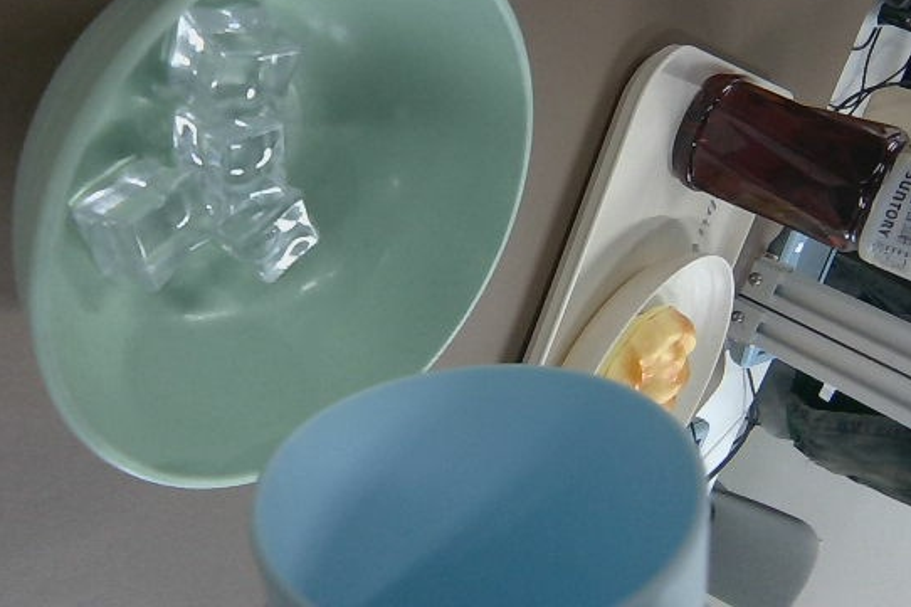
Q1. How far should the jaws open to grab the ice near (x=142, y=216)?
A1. 34 millimeters

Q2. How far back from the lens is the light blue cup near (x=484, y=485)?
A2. 159 millimeters

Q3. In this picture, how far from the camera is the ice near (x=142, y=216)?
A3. 199 millimeters

